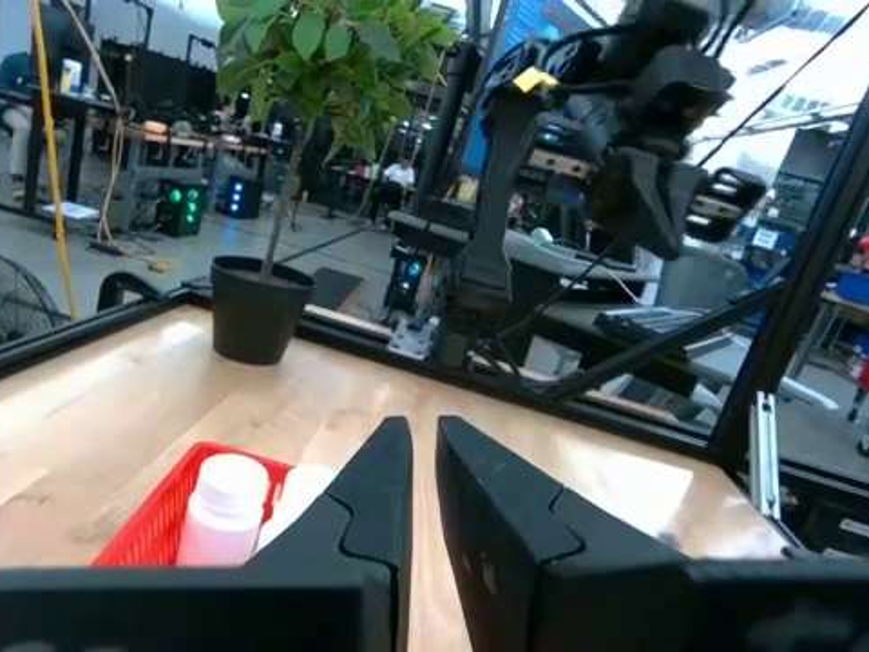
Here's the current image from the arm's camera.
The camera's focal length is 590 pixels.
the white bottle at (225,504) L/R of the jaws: left
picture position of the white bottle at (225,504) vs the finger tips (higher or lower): lower
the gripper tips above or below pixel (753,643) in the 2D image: above
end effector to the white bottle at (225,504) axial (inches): 6.1
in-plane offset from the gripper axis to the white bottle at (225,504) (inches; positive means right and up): (-3.2, -5.1)
